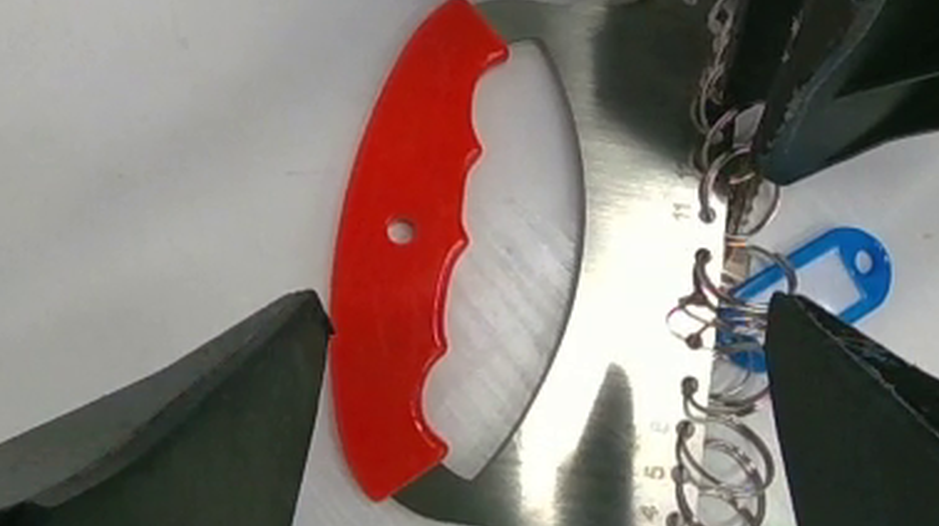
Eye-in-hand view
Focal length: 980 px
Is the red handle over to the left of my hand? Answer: yep
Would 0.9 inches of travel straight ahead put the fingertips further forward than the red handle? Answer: nope
